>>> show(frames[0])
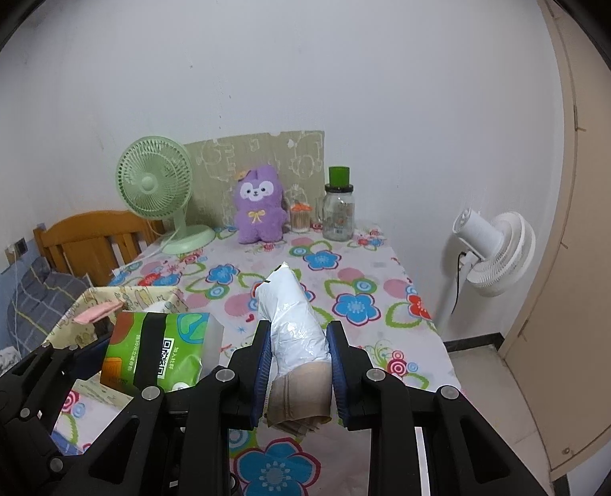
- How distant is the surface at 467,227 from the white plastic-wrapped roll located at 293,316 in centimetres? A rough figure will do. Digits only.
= 67
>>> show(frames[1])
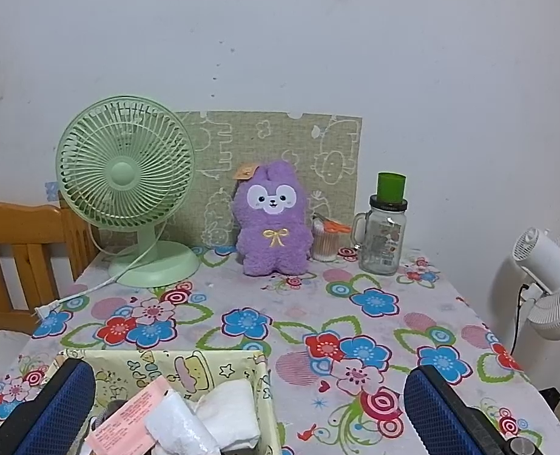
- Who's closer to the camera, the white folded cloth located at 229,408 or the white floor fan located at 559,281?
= white folded cloth
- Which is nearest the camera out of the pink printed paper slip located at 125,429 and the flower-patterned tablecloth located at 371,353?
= pink printed paper slip
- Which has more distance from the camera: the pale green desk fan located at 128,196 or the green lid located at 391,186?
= green lid
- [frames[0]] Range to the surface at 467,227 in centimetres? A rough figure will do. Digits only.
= 59
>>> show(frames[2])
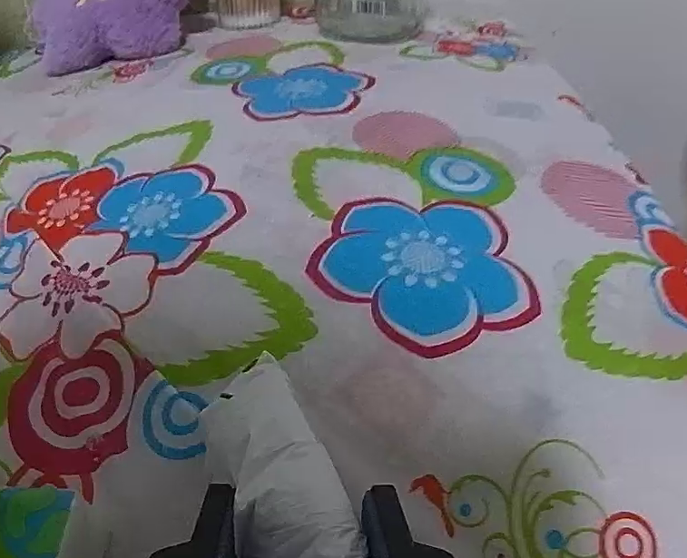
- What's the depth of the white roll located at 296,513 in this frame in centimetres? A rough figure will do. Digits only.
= 10
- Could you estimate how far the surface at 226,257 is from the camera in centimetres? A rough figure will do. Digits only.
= 20
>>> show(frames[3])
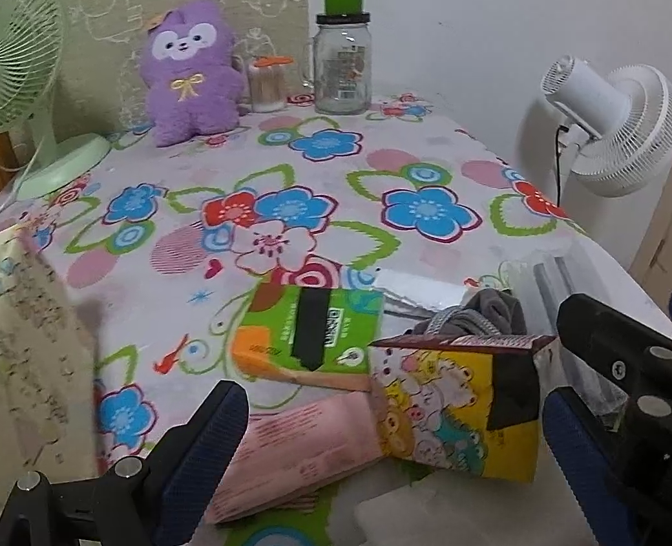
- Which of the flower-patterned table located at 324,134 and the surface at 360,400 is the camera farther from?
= flower-patterned table located at 324,134
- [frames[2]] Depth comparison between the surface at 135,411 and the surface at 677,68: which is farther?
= surface at 677,68
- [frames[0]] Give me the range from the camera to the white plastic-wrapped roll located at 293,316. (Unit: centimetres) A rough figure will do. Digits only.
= 11
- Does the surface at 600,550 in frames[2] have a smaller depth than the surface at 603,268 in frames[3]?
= Yes.
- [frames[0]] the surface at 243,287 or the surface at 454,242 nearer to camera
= surface at 243,287
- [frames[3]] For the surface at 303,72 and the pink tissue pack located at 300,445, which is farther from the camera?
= surface at 303,72
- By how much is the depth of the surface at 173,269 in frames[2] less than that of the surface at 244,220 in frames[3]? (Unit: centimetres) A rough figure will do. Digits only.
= 13
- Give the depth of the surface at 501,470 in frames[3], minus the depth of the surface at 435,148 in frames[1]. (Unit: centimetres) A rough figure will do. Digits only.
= -66
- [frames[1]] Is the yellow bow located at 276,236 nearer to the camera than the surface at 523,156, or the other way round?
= yellow bow located at 276,236
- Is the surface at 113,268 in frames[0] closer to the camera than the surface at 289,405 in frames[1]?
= No.
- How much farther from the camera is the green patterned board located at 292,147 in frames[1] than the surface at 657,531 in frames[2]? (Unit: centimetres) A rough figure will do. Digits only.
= 63
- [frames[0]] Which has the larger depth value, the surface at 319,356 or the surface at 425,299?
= surface at 425,299
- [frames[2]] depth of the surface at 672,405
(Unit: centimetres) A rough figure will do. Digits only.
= 15
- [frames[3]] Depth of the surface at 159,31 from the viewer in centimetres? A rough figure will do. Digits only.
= 45
